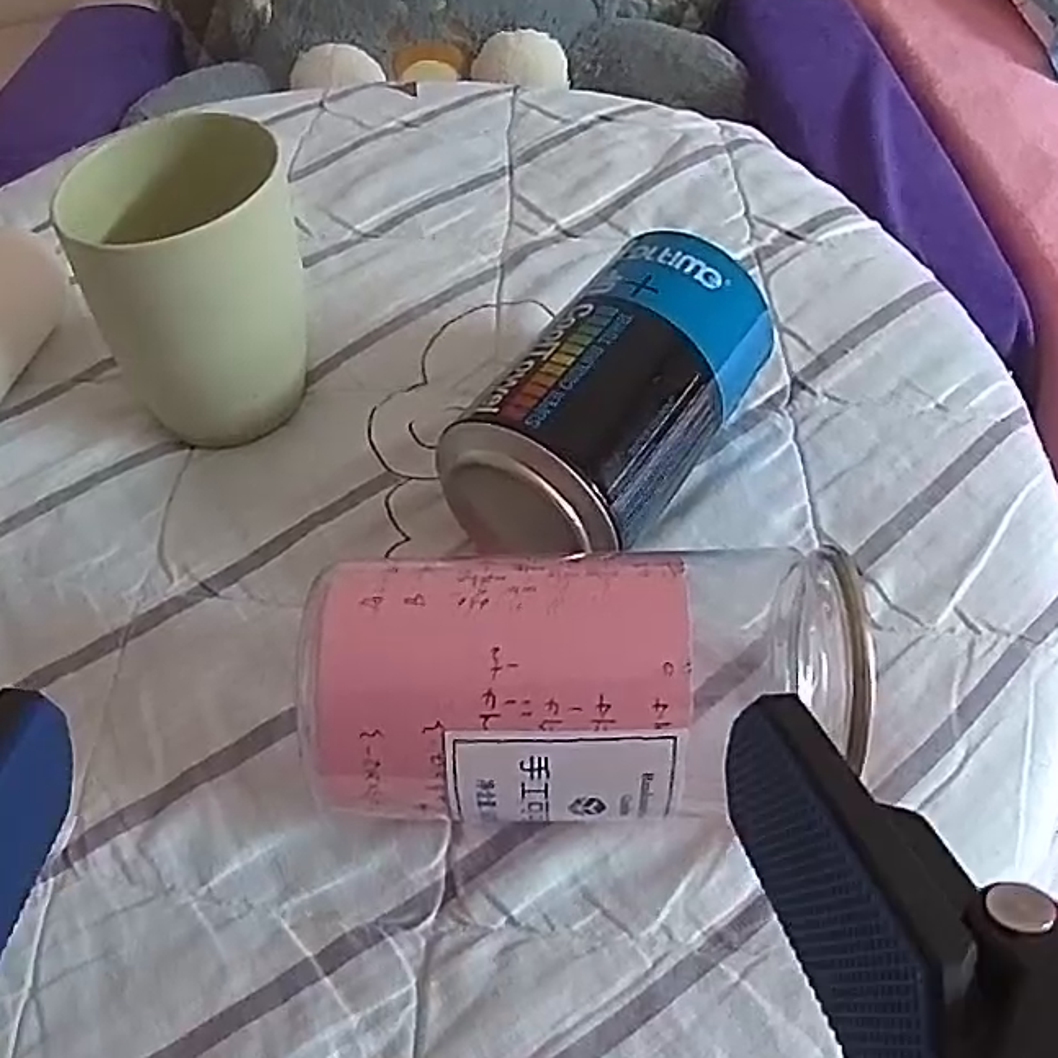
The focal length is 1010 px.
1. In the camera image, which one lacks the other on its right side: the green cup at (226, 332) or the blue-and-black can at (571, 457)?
the blue-and-black can
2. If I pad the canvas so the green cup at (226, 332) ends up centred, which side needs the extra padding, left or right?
left
